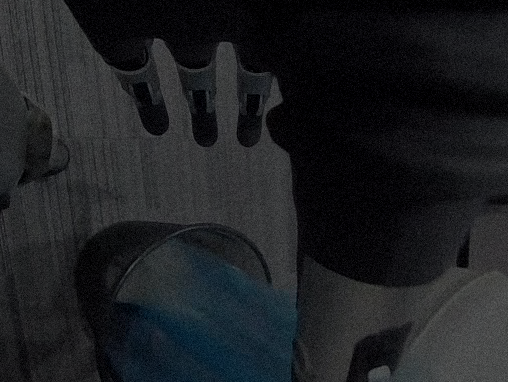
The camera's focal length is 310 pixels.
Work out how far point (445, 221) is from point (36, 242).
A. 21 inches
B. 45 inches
A.
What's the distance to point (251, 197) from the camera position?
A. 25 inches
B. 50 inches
A.
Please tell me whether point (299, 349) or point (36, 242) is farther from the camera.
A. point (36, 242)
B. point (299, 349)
A.
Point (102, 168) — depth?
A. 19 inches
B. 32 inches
A.
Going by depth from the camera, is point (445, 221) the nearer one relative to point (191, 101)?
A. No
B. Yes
B.
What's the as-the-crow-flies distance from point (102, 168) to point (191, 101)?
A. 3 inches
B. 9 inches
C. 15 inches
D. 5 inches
C.
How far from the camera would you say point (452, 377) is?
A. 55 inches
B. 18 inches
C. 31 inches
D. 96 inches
B.
